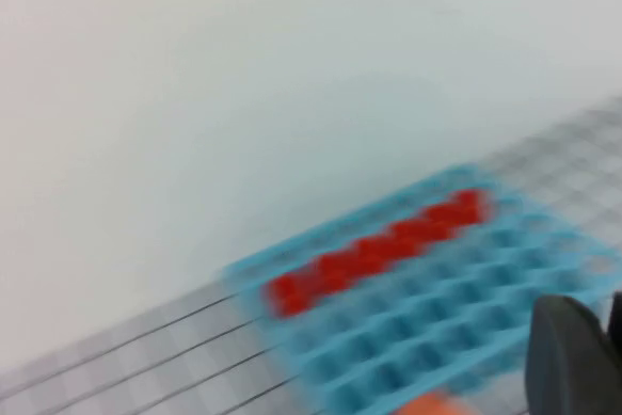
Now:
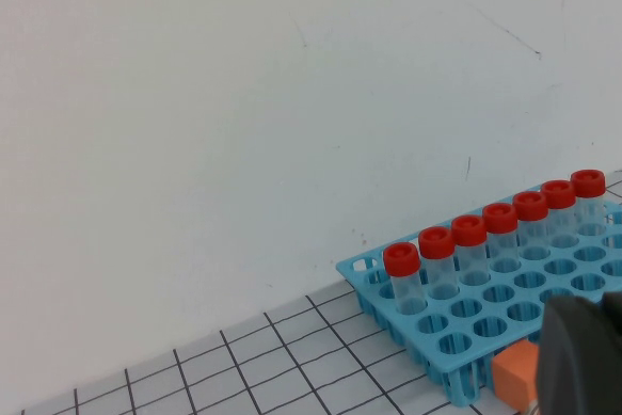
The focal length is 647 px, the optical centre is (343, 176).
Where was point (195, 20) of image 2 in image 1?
out of view
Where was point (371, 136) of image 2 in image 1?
[267, 110]
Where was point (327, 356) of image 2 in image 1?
[201, 382]
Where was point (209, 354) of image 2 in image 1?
[66, 370]
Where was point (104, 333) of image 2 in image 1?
out of view
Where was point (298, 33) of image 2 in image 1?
out of view
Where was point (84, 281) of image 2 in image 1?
out of view
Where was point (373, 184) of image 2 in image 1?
[269, 164]
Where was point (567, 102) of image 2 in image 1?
[497, 65]
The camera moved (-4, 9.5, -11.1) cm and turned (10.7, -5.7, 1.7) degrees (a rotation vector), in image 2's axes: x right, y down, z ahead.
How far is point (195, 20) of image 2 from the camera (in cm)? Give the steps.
Match in image 1: out of view, so can't triangulate
Estimated depth ≈ 58.7 cm
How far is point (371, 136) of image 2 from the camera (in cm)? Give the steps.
Match in image 1: (267, 110)
Lens distortion: small
With the camera's turn undone = (267, 110) rotated by (-10.7, 5.7, -1.7) degrees = (332, 233)
Shift in y = 233 - 136 = 97 px
Pixels from centre = 233 - 176 = 57 px
Depth = (focal length · move down - pixels from centre · move ahead) / shift = (647 · 9.5 - 57 · (-11.1)) / 97 = (6146.5 - (-632.7)) / 97 = 6779.2 / 97 = 69.9 cm
